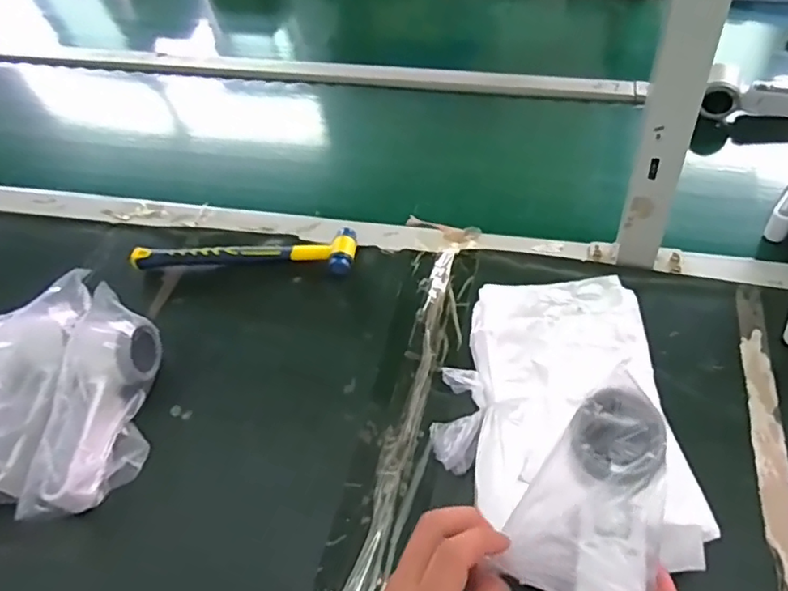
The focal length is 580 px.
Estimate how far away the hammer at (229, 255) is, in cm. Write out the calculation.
Edges: (131, 251), (356, 251)
True span parallel to the image plane: about 25.5 cm
Span in pixels = 356 - 131 = 225 px
Depth = focal length * true span / span in pixels = 580 * 25.5 / 225 = 65.7 cm
